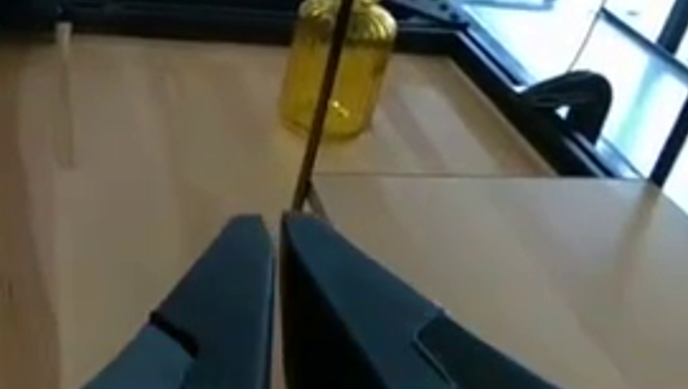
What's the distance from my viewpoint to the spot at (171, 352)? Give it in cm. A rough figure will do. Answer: 7
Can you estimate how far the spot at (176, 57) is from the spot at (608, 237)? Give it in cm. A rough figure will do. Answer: 31
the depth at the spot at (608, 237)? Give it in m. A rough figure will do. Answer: 0.42
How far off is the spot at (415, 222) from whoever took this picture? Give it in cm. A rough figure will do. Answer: 39
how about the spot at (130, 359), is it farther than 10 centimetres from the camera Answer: no
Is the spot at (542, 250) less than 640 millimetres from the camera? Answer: yes
